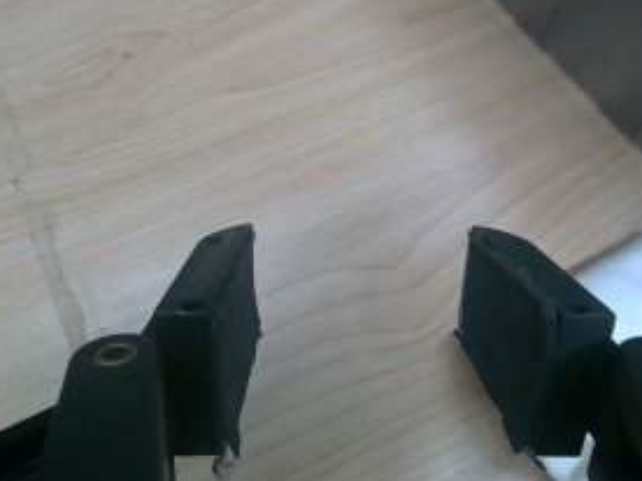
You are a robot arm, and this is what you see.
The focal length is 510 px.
what is distance of pixel (615, 384) to the camera
Tell me briefly. Answer: Depth: 7.1 cm.
what is distance of pixel (508, 56) to the camera
Tell me briefly. Answer: Depth: 23.7 cm.
what is distance of pixel (454, 440) to the camera
Tell me briefly. Answer: Depth: 17.0 cm.
what is distance of pixel (70, 242) to the camera
Tell me briefly. Answer: Depth: 20.7 cm.
what is distance of pixel (345, 252) to the camera
Tell me briefly. Answer: Depth: 20.0 cm.
what is distance of pixel (394, 440) to the camera
Tell me briefly. Answer: Depth: 17.1 cm.
How far into the scene is pixel (208, 147), counting from the camera? Tell me briefly. Answer: Around 22.3 cm.
Distance of pixel (345, 252) relative to pixel (70, 242)? Tell me briefly. Answer: I get 11.3 cm.
